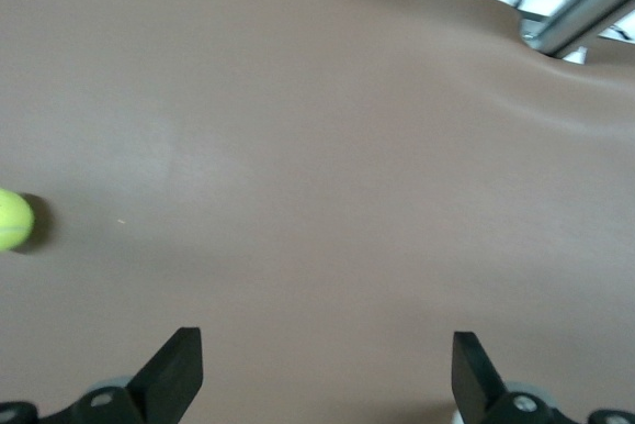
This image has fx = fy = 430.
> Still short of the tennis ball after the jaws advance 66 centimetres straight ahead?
no
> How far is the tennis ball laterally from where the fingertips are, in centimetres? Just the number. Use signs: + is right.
-34.7
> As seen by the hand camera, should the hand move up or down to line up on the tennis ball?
up
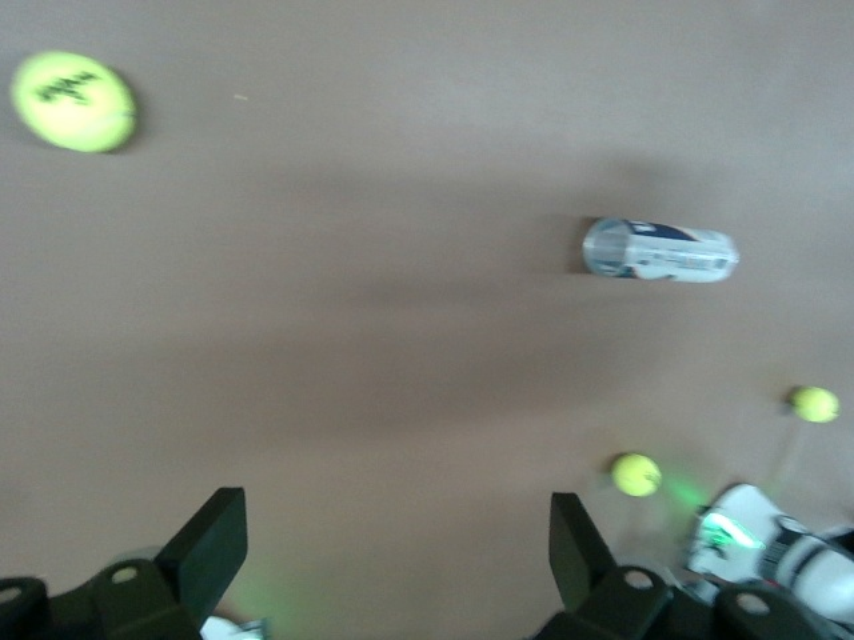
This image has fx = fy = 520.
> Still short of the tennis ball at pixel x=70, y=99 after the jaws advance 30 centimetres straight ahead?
no
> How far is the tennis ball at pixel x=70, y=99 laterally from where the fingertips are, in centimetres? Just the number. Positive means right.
-24.6
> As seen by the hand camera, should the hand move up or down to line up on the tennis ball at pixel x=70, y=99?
up
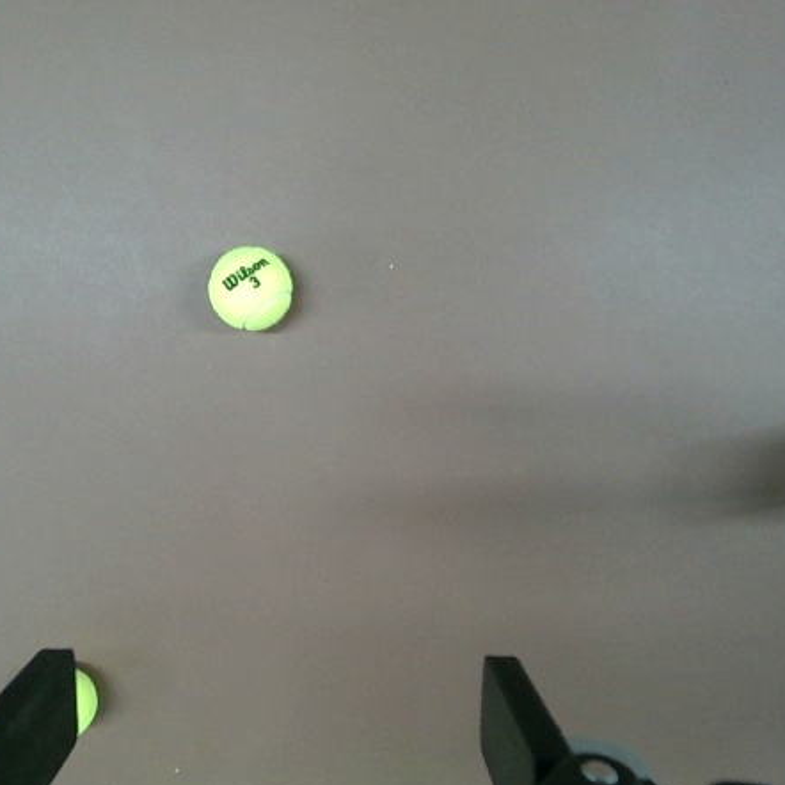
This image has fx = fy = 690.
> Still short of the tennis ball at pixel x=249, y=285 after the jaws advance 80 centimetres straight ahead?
no
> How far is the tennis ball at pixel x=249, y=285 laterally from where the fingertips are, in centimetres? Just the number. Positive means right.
-4.9
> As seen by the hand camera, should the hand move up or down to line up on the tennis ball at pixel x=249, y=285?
up
